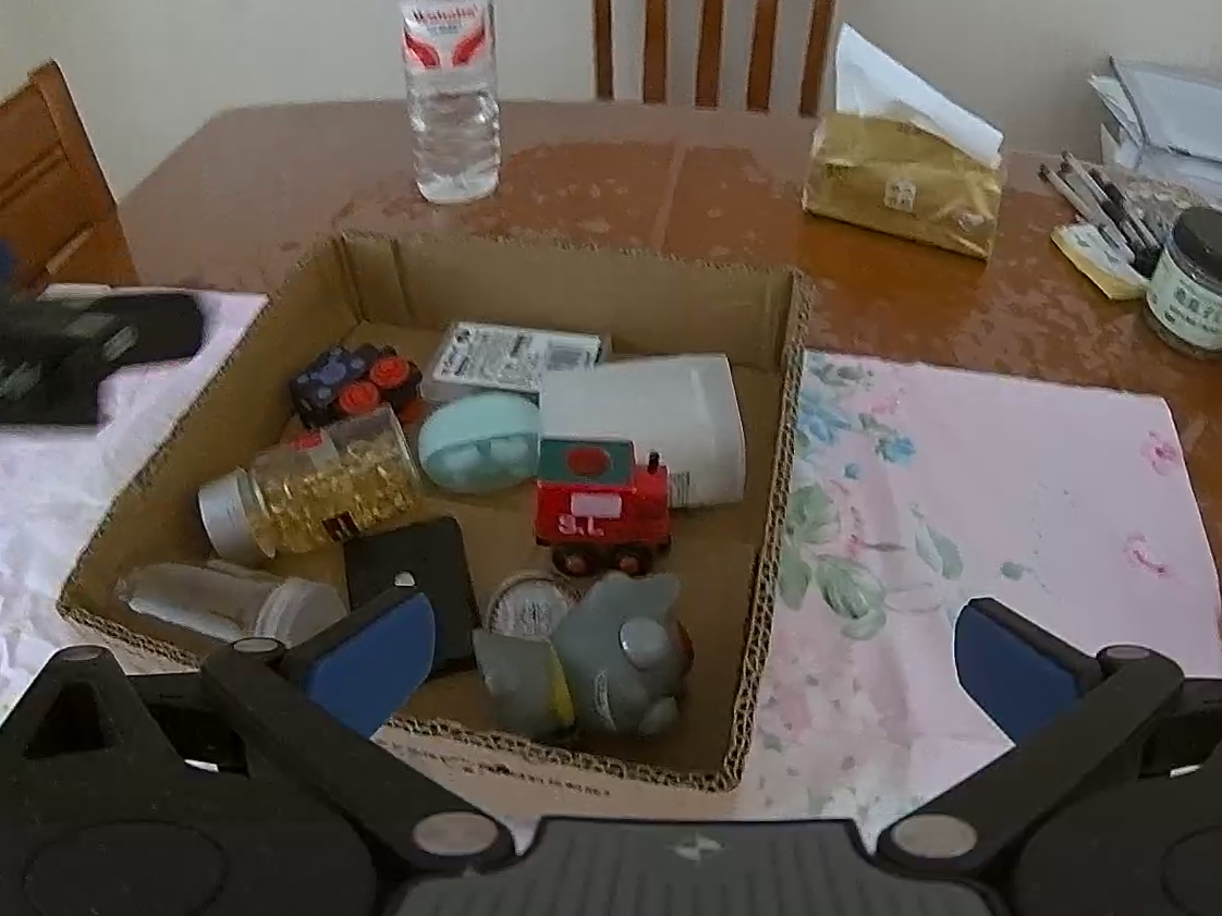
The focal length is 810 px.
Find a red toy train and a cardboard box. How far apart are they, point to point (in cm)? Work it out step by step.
Red toy train: at (600, 502), depth: about 28.9 cm
Cardboard box: at (357, 286), depth: about 41.1 cm
Offset across the image: about 18.0 cm
Depth offset = 41.1 - 28.9 = 12.2 cm
Total distance = sqrt(offset across the image^2 + depth offset^2) = sqrt(18.0^2 + 12.2^2) = 21.7 cm
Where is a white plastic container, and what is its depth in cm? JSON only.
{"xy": [679, 408], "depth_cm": 33.2}
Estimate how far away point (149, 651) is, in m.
0.218
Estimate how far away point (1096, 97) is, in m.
1.210
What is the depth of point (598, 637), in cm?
24.6
